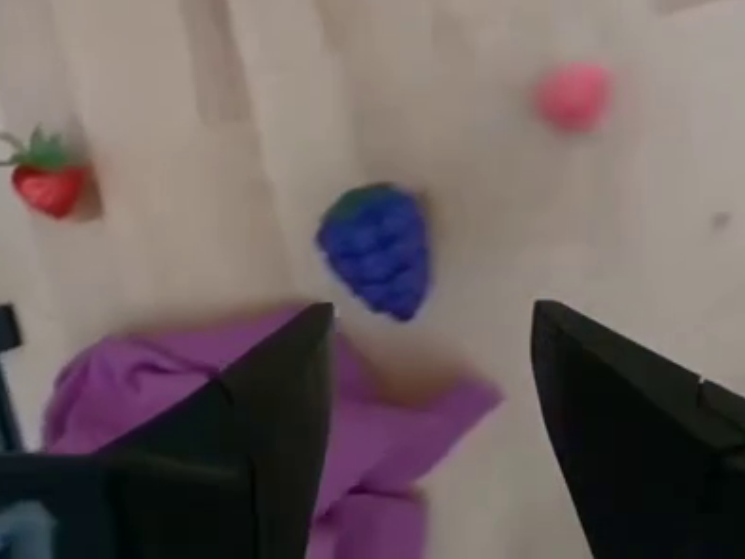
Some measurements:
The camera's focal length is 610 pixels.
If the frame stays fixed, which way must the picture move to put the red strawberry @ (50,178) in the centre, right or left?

right

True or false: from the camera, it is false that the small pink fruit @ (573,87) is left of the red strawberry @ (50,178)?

true

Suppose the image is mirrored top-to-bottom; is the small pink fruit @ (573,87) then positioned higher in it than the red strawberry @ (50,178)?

no

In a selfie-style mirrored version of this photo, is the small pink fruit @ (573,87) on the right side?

no

